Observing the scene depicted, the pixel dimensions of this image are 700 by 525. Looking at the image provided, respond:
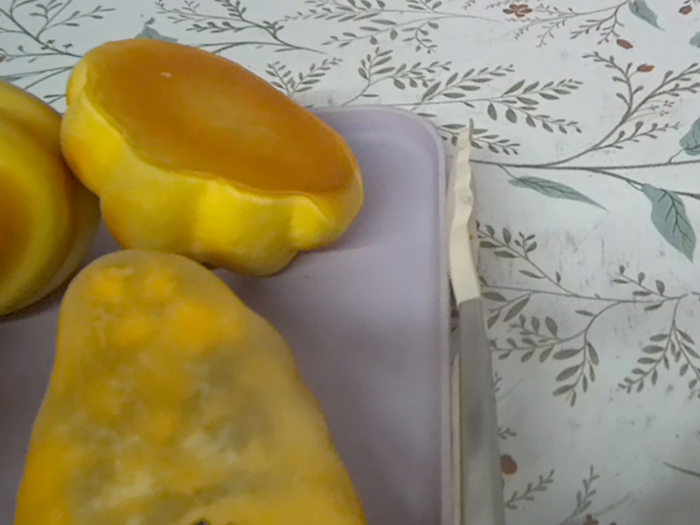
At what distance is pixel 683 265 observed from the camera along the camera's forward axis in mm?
215

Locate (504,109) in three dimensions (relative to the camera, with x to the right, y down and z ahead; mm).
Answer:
(70, -66, 292)

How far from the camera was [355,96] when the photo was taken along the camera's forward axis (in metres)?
0.318

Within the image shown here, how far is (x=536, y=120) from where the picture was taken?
0.283 m

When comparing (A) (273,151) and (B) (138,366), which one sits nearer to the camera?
(B) (138,366)

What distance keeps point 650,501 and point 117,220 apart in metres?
0.167

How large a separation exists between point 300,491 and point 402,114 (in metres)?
0.159

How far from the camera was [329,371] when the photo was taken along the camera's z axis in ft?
0.719

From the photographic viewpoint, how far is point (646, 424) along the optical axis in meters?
0.183

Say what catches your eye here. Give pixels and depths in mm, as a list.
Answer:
- oval loaf (185,436): 168 mm

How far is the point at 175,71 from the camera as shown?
0.242m

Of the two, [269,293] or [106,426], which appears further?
[269,293]

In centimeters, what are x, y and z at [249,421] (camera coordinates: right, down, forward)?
(-1.9, 3.3, 16.9)

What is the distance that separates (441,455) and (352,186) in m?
0.090

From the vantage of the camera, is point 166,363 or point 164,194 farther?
point 164,194

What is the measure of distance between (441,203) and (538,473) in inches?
4.03

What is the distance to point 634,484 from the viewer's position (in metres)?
0.174

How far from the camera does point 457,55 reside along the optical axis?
0.328m
